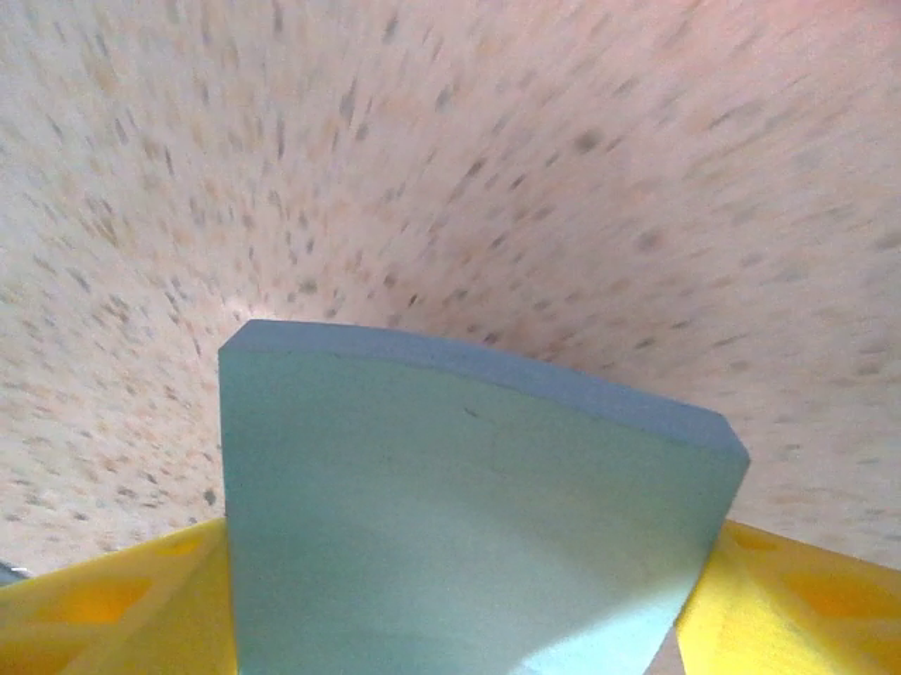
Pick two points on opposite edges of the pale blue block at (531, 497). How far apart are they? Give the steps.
Actual span ≈ 7.8 cm
Opposite edges: (227, 497), (732, 497)
Span in the image = 732 - 227 = 505 px
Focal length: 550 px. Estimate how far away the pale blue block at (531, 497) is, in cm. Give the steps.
Distance from the camera = focal length · actual span / span in the image = 550 · 7.8 / 505 = 8.5 cm
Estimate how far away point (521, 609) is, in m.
0.09
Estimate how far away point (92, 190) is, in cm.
13.4
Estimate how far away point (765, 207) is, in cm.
10.9
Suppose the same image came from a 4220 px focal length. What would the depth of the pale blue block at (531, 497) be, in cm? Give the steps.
Distance from the camera = focal length · actual span / span in the image = 4220 · 7.8 / 505 = 65.2 cm
